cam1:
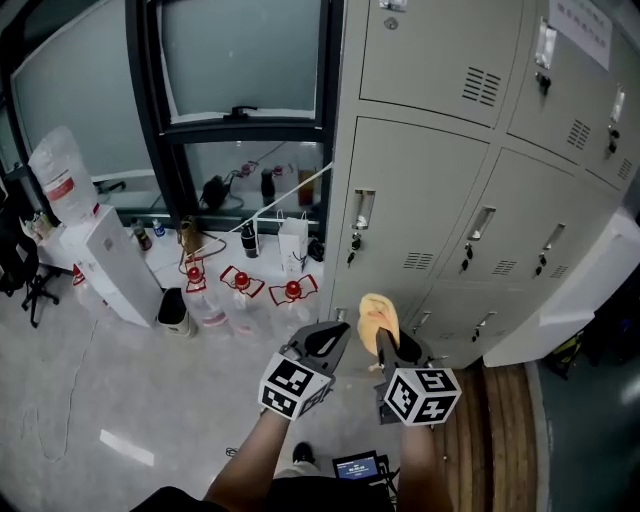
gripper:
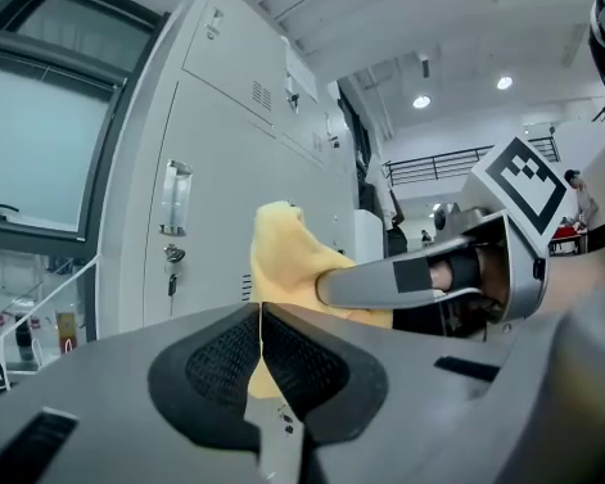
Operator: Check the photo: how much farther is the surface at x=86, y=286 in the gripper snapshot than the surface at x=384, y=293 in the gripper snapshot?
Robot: Around 37.7 centimetres.
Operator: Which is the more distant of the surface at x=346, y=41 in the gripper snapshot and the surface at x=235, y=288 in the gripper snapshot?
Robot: The surface at x=346, y=41 in the gripper snapshot.
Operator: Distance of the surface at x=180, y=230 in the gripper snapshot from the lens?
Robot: Around 24.3 centimetres.
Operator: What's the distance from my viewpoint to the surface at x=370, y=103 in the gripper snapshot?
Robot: Around 475.9 centimetres.
